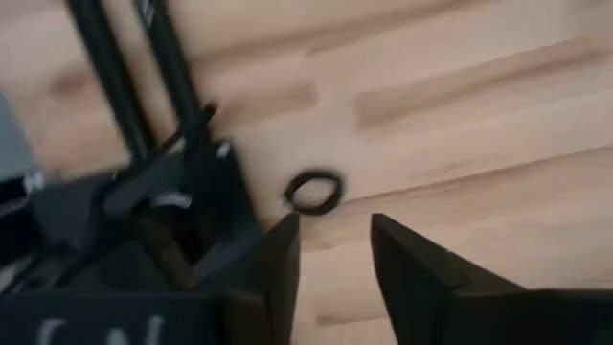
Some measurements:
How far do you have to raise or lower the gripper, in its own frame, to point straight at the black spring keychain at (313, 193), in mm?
Down by 62mm

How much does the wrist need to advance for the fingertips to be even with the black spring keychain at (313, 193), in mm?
177mm

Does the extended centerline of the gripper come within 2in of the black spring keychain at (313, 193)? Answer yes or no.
No

